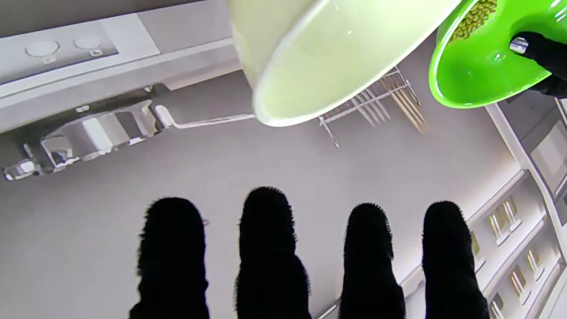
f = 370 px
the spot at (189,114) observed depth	483 millimetres
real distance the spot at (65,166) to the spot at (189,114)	140 millimetres
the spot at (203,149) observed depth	476 millimetres
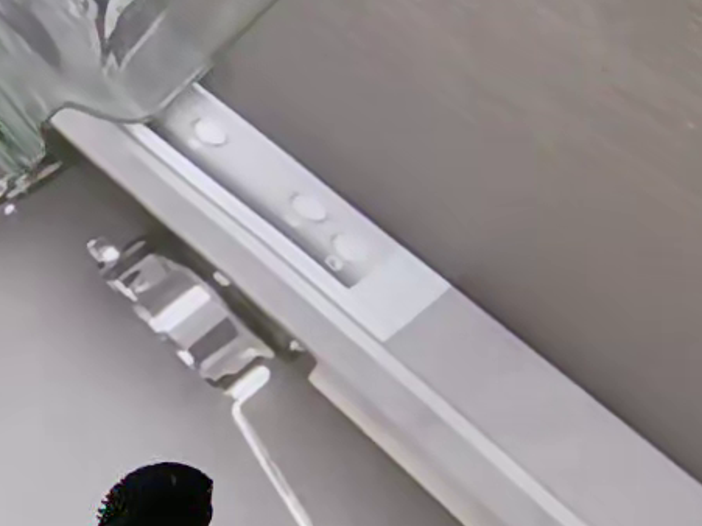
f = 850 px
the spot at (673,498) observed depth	463 millimetres
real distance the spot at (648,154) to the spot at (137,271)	342 millimetres
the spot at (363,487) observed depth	467 millimetres
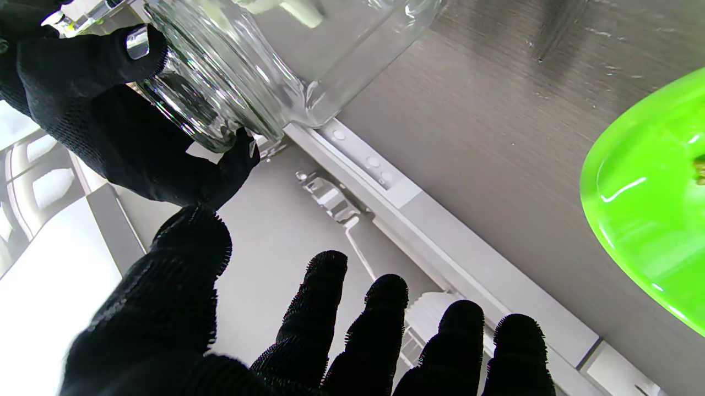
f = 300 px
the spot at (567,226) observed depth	274 millimetres
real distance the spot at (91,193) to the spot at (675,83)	783 millimetres
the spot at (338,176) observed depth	554 millimetres
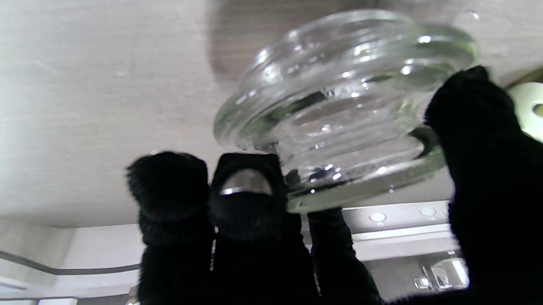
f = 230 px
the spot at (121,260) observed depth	432 millimetres
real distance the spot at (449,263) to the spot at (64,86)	541 millimetres
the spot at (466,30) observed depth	106 millimetres
